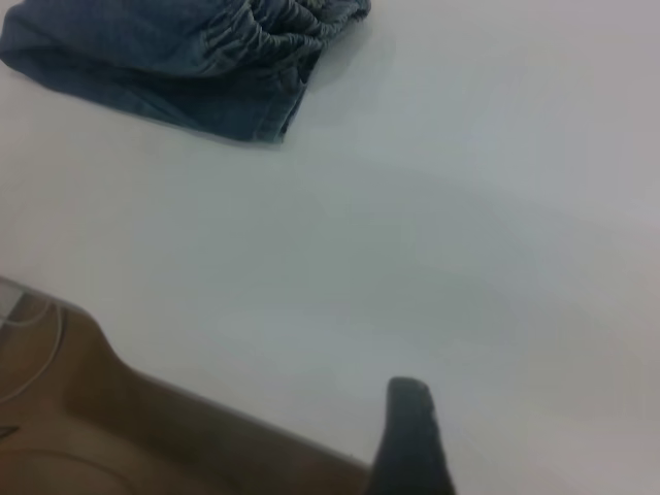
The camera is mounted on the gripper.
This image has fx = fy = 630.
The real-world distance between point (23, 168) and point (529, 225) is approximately 38.6 centimetres.
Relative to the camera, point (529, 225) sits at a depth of 45.3 centimetres.
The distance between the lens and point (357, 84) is 51.1 centimetres.
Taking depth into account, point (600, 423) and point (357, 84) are 30.6 centimetres apart.
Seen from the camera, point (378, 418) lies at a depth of 39.3 centimetres.
